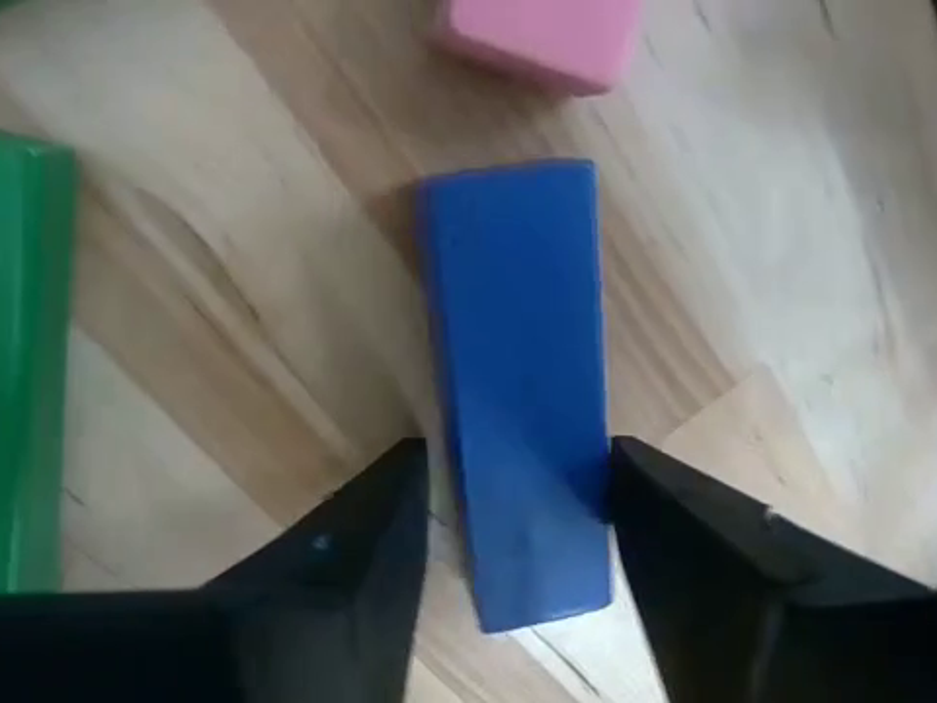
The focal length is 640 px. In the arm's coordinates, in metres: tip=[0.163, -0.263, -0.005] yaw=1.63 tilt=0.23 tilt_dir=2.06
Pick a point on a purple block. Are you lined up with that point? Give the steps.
Purple block: at (514, 391)
Spot straight below the gripper: (534, 459)
Offset right in the picture ≈ -0.006 m
Offset up in the picture ≈ 0.015 m
Picture right, in the arm's axes = (cos(yaw), sin(yaw)) = (cos(1.63), sin(1.63)) = (-0.059, 0.998)
Picture up, in the arm's axes = (-sin(yaw), cos(yaw)) = (-0.998, -0.059)
Move = offset right · picture right + offset up · picture up = -0.006 · (-0.059, 0.998) + 0.015 · (-0.998, -0.059) = (-0.015, -0.007) m
Target = tip + move = (0.163, -0.263) + (-0.015, -0.007) = (0.148, -0.270) m
Distance to move = √((-0.015)² + (-0.007)²) = 0.017 m
Lined up (within 0.02 m)? 0.017 < 0.02, so yes
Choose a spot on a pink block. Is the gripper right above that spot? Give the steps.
Pink block: at (541, 40)
Spot straight below the gripper: (534, 459)
Offset right in the picture ≈ -0.001 m
Offset up in the picture ≈ 0.066 m
Picture right, in the arm's axes = (cos(yaw), sin(yaw)) = (cos(1.63), sin(1.63)) = (-0.059, 0.998)
Picture up, in the arm's axes = (-sin(yaw), cos(yaw)) = (-0.998, -0.059)
Move = offset right · picture right + offset up · picture up = -0.001 · (-0.059, 0.998) + 0.066 · (-0.998, -0.059) = (-0.066, -0.005) m
Target = tip + move = (0.163, -0.263) + (-0.066, -0.005) = (0.097, -0.268) m
Distance to move = √((-0.066)² + (-0.005)²) = 0.066 m
Lined up (within 0.02 m)? 0.066 ≥ 0.02, so no
